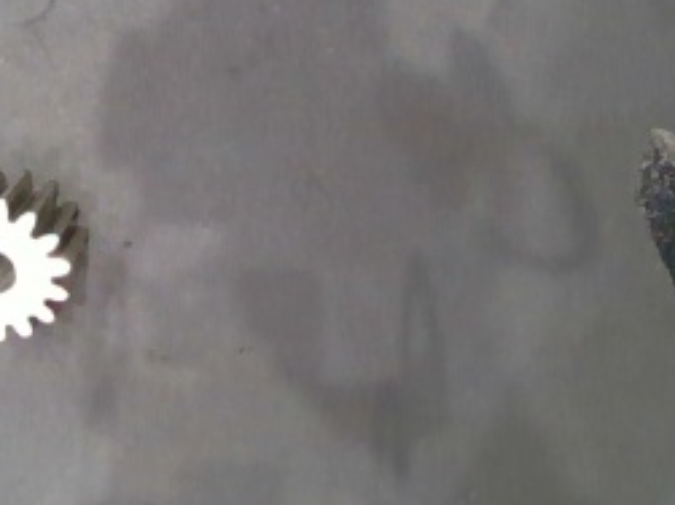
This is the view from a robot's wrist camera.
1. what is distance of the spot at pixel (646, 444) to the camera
Close to 0.344 meters.
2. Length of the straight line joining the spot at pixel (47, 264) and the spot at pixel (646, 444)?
They're about 0.228 meters apart.
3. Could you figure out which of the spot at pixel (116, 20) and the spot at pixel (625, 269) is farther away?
Farther: the spot at pixel (625, 269)
